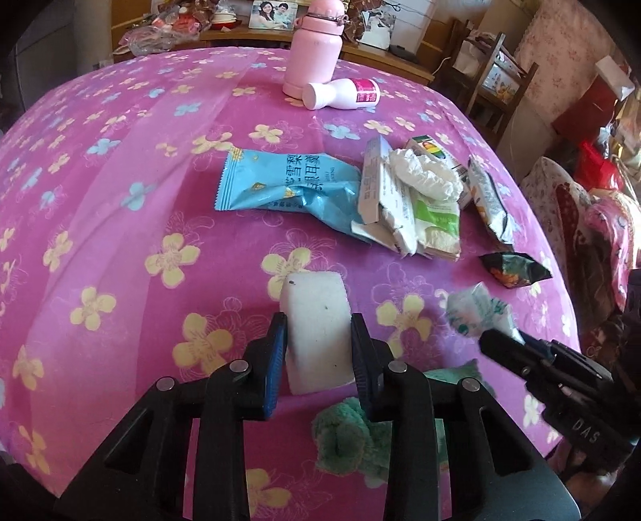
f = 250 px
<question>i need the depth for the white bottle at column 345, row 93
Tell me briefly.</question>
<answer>Looks like 275 mm.</answer>
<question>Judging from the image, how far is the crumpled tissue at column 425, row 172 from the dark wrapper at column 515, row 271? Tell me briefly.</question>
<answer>They're about 131 mm apart.</answer>
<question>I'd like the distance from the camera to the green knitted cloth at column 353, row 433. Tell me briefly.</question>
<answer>I'd estimate 84 mm.</answer>
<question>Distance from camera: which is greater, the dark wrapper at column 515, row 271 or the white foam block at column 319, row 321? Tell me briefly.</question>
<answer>The farther one is the dark wrapper.</answer>
